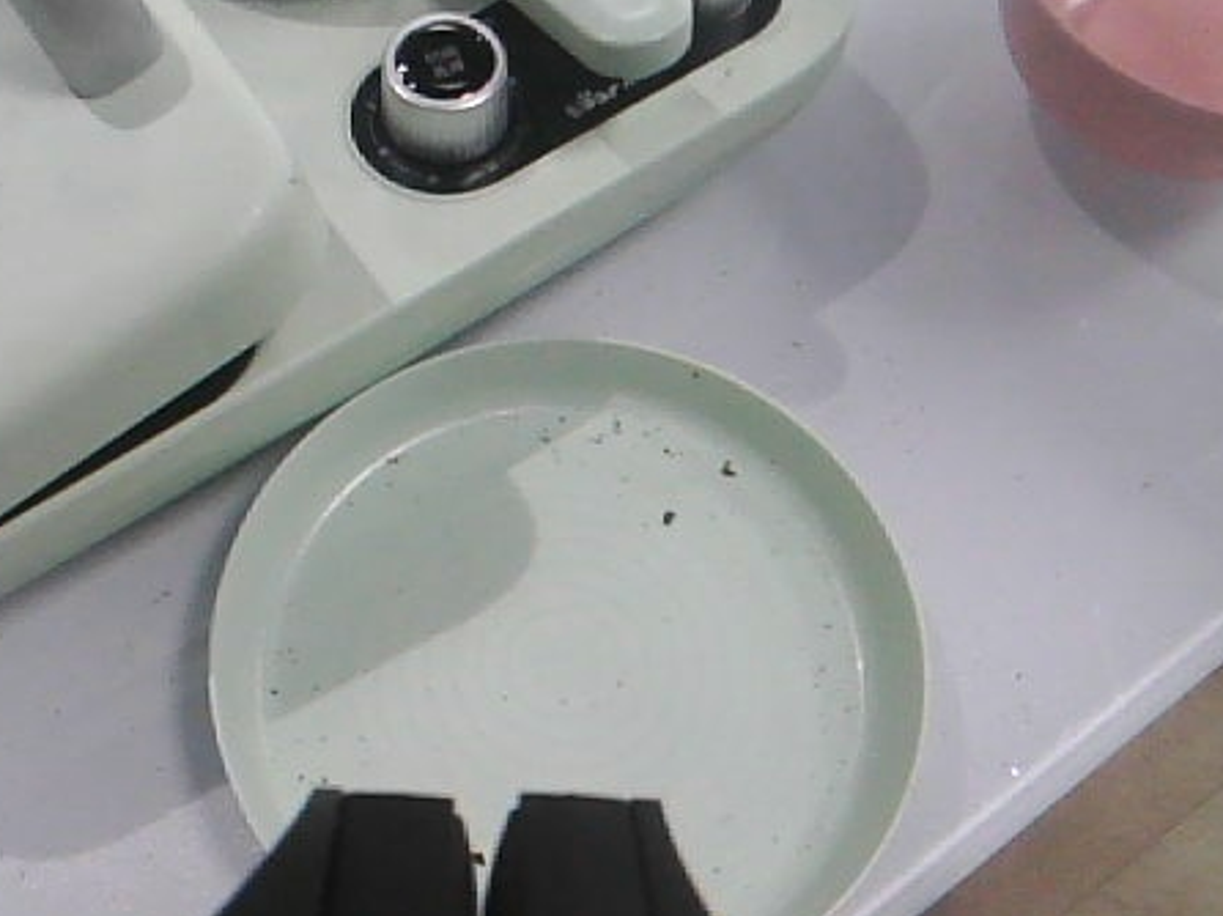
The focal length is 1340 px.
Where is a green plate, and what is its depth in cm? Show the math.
Position in the image: (555, 566)
Endpoints: (237, 540), (923, 713)
Size in the image = √((923 - 237)² + (713 - 540)²) = 707 px
Actual size ≈ 18.4 cm
Depth = focal length · actual size / size in the image = 1340 · 18.4 / 707 = 34.9 cm
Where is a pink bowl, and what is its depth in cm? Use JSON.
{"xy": [1188, 113], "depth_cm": 38.1}
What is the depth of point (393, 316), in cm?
34.4
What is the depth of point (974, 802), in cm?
35.4
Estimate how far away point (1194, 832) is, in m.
1.12
